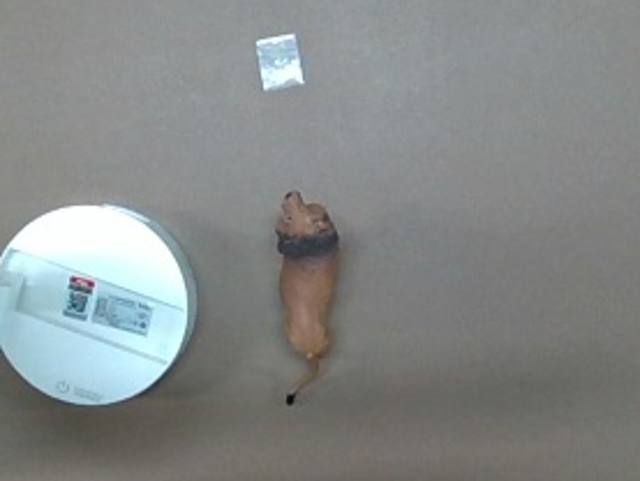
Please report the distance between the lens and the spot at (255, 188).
54 cm

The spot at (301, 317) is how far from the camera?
50 cm

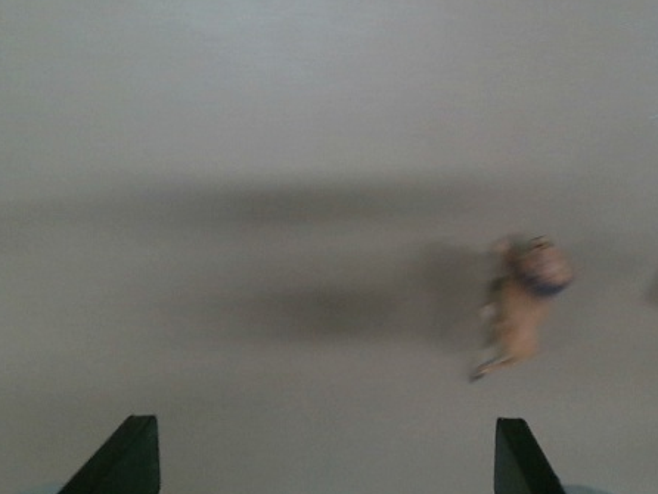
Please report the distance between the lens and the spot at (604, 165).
41 cm

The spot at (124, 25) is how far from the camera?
37 cm

